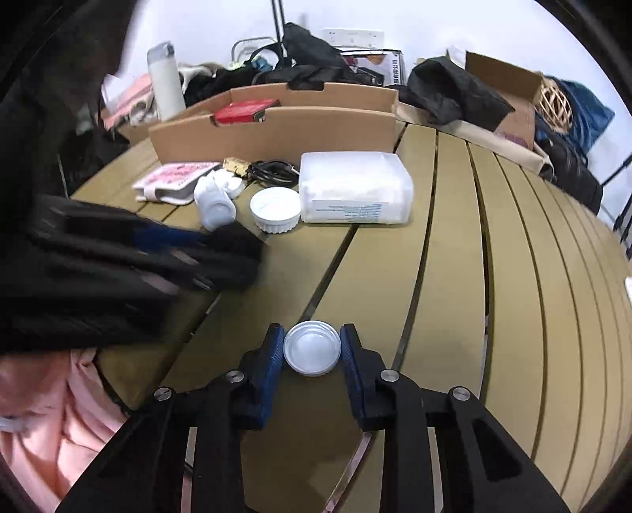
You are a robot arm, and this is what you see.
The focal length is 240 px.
**Question:** depth check: the cardboard tray at (277, 126) vs point (184, 315), which is farther
**Answer:** The cardboard tray at (277, 126).

**Question:** Which object has the greater depth, the slatted table at (454, 257) or the small white lid at (312, 347)?
**Answer:** The slatted table.

**Question:** Guess how far the red box at (245, 111) is from the lens. Answer in centimetres. Roughly is fine. Write numbers in words.
**Answer:** Thirty-one centimetres.

